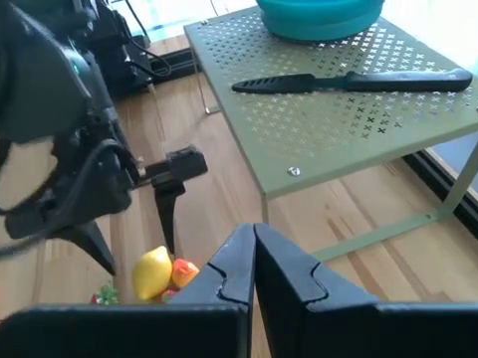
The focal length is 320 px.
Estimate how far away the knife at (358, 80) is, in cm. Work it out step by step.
Physical size ≈ 21.2 cm
Edges: (237, 82), (471, 80)
Size in pixels = sqrt((471 - 237)^2 + (82 - 80)^2) = 234 px
Distance from the camera = focal length * physical size / size in pixels = 320 * 21.2 / 234 = 29.0 cm
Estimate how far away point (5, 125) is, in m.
0.191
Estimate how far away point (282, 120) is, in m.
0.297
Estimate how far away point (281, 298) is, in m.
0.071
